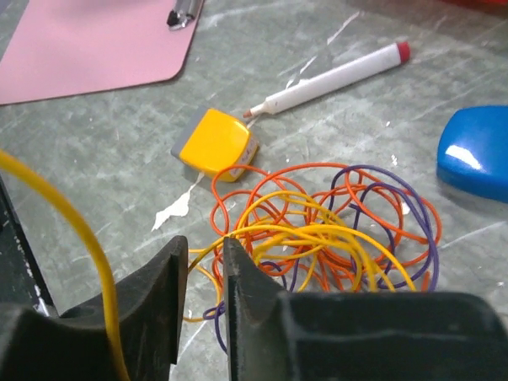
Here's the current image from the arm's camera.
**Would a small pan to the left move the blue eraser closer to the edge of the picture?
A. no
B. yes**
B

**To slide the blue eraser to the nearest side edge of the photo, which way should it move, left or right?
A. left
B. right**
B

